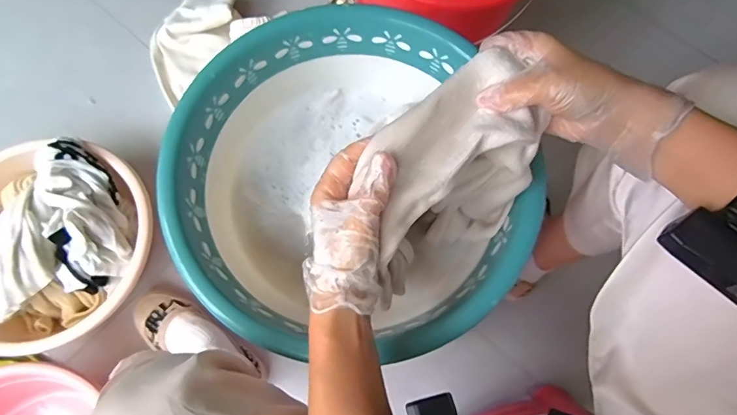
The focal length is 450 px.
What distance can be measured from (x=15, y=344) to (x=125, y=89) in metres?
0.50

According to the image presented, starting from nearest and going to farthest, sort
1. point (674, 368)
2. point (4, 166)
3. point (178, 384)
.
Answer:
point (178, 384), point (674, 368), point (4, 166)

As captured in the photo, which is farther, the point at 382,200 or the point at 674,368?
the point at 674,368

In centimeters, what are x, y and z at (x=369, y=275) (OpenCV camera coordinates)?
(0.0, 4.9, 32.5)

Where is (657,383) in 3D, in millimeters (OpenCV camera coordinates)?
(255, 155, 402)

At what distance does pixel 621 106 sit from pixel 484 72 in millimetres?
99

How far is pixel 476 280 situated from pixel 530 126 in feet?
0.54

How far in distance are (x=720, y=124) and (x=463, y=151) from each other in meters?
0.18

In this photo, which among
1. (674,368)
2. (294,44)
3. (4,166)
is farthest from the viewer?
(4,166)

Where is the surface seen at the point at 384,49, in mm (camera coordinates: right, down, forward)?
(19, -187, 526)

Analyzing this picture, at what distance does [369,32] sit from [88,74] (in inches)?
27.07

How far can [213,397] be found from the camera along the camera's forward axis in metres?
0.31

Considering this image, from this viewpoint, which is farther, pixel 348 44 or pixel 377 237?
pixel 348 44

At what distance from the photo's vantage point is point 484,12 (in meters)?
0.64

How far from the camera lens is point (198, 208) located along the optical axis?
458 millimetres

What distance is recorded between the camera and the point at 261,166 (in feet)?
1.79

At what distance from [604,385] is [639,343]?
0.212 feet

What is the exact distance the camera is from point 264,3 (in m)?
0.96

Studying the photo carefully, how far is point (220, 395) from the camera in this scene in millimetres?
316

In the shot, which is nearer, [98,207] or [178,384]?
[178,384]

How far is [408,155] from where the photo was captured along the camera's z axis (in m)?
0.33

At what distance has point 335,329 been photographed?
317 mm

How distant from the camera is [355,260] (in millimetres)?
317
